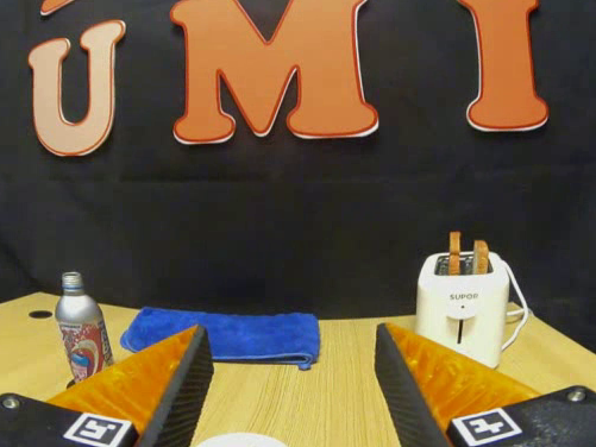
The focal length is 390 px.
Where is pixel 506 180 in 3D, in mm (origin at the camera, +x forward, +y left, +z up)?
(547, -339, 68)

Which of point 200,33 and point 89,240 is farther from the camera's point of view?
point 89,240

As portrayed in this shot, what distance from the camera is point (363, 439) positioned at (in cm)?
34.3

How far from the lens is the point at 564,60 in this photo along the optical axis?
0.471m

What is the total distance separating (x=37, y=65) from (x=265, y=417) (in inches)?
35.26

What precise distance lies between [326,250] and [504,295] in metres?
0.312

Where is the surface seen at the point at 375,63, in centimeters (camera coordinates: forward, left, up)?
(53.4, -12.4, 28.0)

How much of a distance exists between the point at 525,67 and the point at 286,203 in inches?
18.90

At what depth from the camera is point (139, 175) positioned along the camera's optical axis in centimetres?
64.9

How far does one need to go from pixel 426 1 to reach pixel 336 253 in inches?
19.93

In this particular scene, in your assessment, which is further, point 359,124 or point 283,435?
point 359,124

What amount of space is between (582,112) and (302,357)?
640 millimetres

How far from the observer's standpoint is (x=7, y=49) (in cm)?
64.0

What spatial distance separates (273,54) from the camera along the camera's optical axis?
1.823 ft

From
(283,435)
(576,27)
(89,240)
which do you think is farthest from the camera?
(89,240)

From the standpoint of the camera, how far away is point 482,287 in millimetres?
403

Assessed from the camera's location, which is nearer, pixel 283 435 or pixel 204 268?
pixel 283 435

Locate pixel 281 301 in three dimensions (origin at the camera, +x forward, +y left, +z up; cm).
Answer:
(67.2, 2.9, -16.1)

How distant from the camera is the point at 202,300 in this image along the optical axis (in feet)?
2.272

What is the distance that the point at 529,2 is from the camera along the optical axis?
456mm

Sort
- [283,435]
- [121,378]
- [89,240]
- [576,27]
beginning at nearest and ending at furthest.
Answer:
1. [121,378]
2. [283,435]
3. [576,27]
4. [89,240]

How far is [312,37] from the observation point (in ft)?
1.768

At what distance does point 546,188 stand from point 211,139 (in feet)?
1.900
